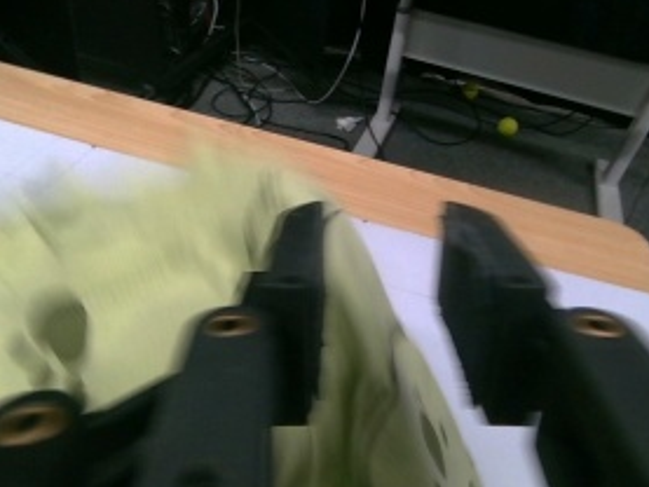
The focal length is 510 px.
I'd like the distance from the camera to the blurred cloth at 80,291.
~23.3cm
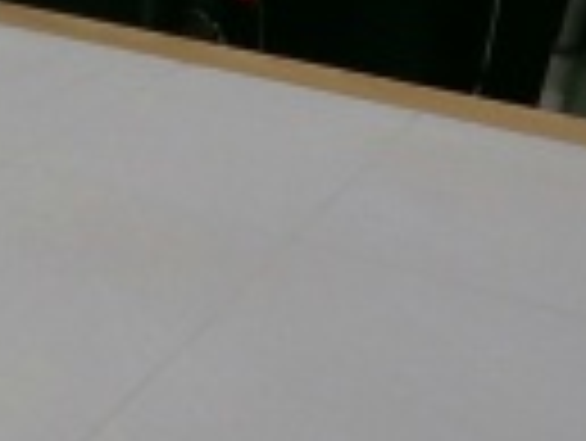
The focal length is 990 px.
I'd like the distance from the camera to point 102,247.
~32.1cm
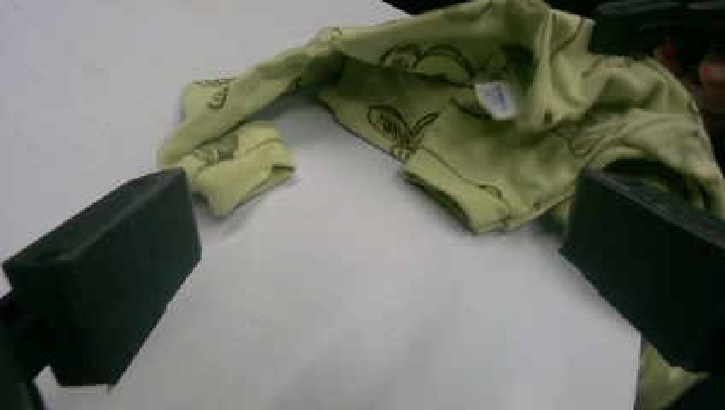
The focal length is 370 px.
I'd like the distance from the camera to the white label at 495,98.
~21.6cm
